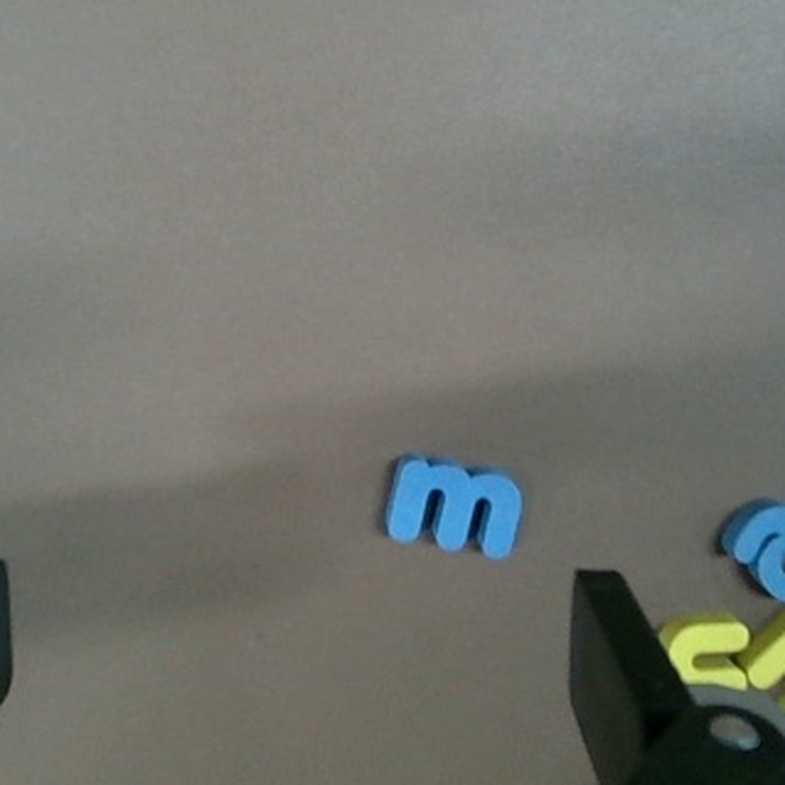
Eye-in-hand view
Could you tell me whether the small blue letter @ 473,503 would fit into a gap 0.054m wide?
Yes
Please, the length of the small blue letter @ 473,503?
~0.037m
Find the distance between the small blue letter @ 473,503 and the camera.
~0.269m
